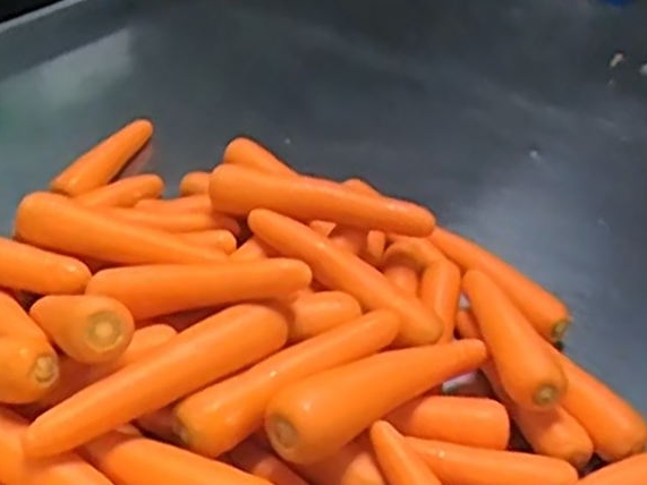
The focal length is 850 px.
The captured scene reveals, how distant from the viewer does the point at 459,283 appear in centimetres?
87.2

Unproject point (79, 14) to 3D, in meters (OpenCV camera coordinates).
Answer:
(-0.448, -0.420, 1.563)

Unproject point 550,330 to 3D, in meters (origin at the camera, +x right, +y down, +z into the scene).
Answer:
(0.221, 0.085, 0.823)

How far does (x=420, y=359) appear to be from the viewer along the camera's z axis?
709 mm

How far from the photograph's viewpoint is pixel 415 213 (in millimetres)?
874

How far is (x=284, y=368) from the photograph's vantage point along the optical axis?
2.119 ft

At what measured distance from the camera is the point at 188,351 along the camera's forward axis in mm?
608

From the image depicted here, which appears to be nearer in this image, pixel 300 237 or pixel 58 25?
pixel 300 237

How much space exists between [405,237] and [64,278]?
35.6cm

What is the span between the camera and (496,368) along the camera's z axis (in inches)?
28.59

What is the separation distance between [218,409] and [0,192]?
21.31 inches

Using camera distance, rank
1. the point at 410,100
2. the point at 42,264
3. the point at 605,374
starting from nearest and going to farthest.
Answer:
the point at 42,264
the point at 605,374
the point at 410,100

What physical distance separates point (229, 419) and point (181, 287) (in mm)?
130

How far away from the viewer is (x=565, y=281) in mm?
919

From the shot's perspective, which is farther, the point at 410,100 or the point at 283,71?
the point at 283,71

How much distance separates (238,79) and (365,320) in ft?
3.310

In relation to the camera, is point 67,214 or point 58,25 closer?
point 67,214

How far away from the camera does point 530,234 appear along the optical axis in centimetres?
103.1

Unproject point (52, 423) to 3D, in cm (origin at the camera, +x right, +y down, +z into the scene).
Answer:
(-18.1, 12.1, 56.8)

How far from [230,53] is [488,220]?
75.4 cm

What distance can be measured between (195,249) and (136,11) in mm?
989

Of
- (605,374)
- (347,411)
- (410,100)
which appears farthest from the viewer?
(410,100)

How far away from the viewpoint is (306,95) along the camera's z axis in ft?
5.046
